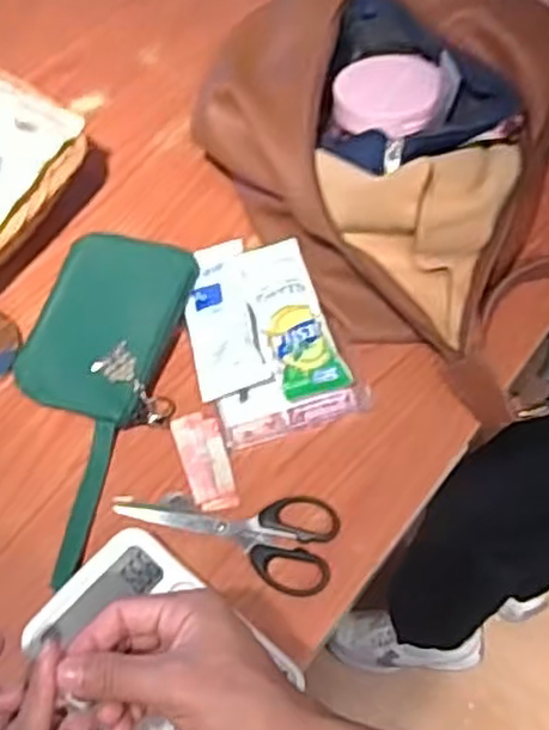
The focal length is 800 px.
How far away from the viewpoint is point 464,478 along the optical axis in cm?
97.3

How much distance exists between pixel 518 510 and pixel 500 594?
0.856ft

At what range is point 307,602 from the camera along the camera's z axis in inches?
20.00

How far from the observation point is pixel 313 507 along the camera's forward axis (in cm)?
54.0

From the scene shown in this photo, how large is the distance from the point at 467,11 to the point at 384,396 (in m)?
0.273

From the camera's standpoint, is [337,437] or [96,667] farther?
[337,437]

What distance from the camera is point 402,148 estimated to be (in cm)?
53.4

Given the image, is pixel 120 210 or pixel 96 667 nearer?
pixel 96 667

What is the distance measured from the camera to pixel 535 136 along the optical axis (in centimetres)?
60.0

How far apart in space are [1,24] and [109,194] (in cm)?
18.2

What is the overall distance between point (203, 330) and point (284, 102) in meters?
0.156

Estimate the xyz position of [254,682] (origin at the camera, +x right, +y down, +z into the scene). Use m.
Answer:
(-0.009, 0.143, 0.339)

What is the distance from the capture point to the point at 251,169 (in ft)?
1.909

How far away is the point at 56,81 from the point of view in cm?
70.3

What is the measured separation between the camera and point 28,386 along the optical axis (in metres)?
0.557

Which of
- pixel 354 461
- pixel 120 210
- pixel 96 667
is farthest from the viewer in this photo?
pixel 120 210

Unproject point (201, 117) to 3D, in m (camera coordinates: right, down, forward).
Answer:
(-0.056, -0.169, 0.610)

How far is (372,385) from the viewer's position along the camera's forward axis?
0.591 m

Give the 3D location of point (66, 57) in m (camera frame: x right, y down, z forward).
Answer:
(-0.179, -0.249, 0.716)

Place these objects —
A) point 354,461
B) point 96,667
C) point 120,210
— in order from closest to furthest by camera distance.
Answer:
point 96,667, point 354,461, point 120,210

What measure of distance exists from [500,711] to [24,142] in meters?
1.210

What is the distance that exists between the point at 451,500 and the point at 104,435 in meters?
0.588
